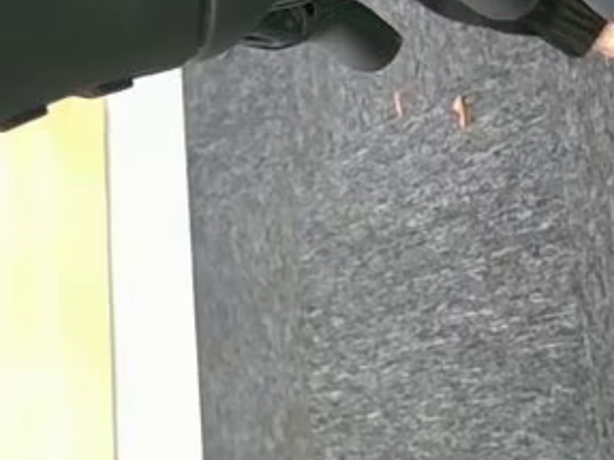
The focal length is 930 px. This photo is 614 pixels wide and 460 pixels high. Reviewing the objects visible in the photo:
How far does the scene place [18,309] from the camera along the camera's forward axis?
1.548 meters

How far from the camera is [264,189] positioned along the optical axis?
4.426 ft

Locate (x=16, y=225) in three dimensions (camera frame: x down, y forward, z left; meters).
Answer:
(-0.006, 1.576, 0.444)

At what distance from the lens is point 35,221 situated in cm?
159.4

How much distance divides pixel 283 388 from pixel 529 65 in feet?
1.955

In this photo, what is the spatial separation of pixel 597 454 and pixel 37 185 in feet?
3.648

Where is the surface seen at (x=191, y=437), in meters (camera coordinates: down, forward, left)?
(0.332, 1.536, 0.175)

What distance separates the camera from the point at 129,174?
1.656 metres

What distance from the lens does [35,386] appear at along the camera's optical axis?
60.23 inches

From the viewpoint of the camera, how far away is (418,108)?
103.0cm

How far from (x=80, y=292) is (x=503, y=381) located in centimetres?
91.1

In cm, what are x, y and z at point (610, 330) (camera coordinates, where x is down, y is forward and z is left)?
(8.7, 76.0, -26.1)

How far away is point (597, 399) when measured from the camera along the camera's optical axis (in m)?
0.769

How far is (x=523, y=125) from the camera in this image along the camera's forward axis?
0.877m

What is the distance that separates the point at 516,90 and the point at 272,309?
0.551 m

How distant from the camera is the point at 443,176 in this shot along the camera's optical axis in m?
0.985

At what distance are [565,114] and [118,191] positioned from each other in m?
0.988

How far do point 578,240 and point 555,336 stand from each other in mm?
92
